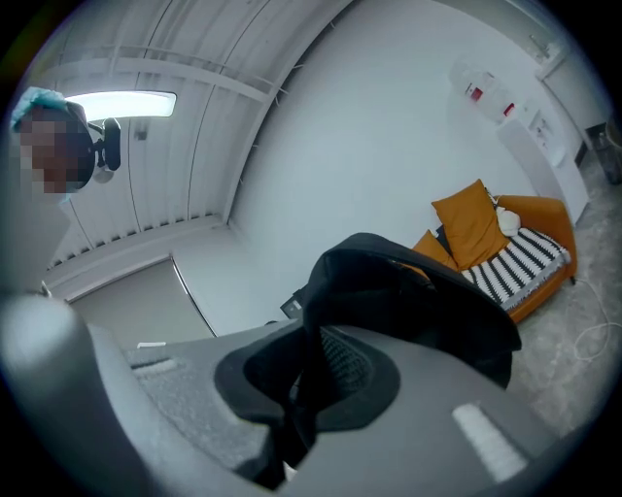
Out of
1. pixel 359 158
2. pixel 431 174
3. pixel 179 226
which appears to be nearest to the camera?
pixel 431 174

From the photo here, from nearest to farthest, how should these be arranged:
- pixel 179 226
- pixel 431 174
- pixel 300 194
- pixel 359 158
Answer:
pixel 431 174
pixel 359 158
pixel 300 194
pixel 179 226

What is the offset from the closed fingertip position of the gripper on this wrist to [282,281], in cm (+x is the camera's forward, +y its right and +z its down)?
(205.0, -43.9, 47.9)

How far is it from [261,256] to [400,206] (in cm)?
199.3

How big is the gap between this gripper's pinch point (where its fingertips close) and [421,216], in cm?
127.6

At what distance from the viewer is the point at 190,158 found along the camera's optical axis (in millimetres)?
1275

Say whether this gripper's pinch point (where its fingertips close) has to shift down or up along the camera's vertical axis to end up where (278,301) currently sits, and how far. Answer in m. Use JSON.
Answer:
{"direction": "down", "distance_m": 0.772}

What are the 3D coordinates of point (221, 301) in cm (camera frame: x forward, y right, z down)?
(170.8, -120.8, 72.8)

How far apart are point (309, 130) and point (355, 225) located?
42.27 inches

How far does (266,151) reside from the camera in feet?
5.318

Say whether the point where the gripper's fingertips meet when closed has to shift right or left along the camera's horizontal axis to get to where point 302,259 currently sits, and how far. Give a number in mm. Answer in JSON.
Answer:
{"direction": "left", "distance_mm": 106}

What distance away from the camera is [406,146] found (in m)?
0.884

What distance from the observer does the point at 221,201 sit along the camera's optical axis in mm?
2162

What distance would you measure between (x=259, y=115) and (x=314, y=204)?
1233mm

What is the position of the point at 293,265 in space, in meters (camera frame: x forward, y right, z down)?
(1.914, -0.236, 0.247)

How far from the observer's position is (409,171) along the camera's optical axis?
3.080 ft

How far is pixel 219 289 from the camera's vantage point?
1.775 meters

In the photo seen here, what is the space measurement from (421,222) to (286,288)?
6.235 ft

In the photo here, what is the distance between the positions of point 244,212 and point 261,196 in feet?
1.723

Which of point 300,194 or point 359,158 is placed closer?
point 359,158

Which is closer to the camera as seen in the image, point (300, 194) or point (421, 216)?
point (421, 216)

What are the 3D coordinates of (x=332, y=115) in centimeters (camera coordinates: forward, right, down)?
(108.8, 19.6, -123.1)

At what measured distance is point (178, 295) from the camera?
1.512 m

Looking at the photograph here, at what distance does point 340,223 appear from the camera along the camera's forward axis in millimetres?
1399

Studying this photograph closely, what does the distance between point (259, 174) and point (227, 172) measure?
0.524 meters

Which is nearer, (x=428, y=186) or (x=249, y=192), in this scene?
(x=428, y=186)

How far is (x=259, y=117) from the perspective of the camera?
4.268 feet
